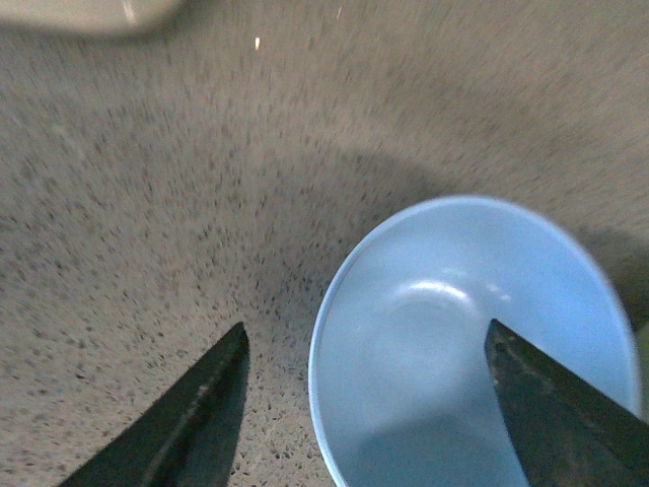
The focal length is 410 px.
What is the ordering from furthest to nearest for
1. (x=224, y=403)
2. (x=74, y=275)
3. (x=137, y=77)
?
(x=137, y=77) → (x=74, y=275) → (x=224, y=403)

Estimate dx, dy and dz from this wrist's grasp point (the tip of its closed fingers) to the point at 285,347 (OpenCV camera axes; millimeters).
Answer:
(-27, 24, 84)

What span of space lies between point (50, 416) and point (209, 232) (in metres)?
0.097

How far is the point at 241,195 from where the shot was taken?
0.198m

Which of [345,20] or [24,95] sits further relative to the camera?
[345,20]

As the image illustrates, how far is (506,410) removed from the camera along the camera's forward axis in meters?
0.090

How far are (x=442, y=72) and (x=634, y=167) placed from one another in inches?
5.63

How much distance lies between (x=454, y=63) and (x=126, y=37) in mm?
186

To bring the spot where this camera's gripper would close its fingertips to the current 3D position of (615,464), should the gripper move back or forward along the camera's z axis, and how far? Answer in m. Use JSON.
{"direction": "back", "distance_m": 0.040}

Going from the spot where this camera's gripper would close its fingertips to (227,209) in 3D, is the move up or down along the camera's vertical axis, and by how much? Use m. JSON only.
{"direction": "up", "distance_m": 0.041}

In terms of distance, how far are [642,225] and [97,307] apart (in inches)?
12.22

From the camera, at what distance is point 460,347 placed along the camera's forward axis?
193 mm

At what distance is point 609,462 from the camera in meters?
0.063

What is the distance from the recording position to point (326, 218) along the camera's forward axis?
205 millimetres

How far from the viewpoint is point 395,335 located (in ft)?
0.621

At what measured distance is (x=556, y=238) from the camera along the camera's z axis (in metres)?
0.165

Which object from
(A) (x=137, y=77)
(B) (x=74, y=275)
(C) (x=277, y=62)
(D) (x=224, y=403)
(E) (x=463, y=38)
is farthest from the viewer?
(E) (x=463, y=38)

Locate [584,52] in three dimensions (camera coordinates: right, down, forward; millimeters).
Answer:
(180, -136, 276)

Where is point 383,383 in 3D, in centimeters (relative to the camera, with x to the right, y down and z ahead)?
(2.7, 6.0, 18.1)

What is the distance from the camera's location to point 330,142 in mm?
216

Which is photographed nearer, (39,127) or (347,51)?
(39,127)

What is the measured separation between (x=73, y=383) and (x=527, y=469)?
0.165 metres

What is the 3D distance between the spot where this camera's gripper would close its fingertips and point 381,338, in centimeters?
9.0

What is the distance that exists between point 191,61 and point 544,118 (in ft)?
0.700

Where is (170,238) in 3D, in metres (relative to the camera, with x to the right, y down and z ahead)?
(-0.070, -0.005, 0.186)

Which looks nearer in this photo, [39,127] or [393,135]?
[39,127]

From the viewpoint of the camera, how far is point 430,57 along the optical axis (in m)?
0.245
